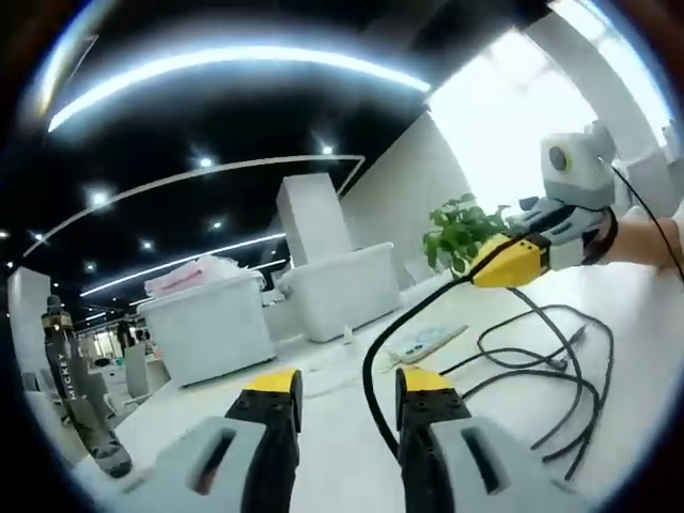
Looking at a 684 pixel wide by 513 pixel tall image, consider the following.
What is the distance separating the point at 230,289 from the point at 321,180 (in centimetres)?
306.2

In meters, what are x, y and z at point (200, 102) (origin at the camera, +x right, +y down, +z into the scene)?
(-1.497, -1.581, 1.450)

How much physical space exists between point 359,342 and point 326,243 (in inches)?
101.87

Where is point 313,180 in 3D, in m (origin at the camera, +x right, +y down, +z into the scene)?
(-0.559, -1.230, 3.284)

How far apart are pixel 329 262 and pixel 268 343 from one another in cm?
31.3

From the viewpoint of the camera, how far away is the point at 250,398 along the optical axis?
2.85 inches

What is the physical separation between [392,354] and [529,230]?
0.29 m

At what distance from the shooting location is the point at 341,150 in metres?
3.19

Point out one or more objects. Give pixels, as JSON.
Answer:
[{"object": "black data cable", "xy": [534, 363]}]

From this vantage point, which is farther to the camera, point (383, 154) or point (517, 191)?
point (383, 154)

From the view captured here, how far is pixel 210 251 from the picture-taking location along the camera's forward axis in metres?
4.57

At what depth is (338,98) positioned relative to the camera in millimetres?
2169

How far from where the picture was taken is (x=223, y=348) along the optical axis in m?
0.55

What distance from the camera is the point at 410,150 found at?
2.91m

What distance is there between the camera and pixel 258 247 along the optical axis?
5.35m

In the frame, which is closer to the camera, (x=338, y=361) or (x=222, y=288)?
(x=338, y=361)

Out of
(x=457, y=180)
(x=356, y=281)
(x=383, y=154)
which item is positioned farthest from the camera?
(x=383, y=154)

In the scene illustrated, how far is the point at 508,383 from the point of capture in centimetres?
15.8
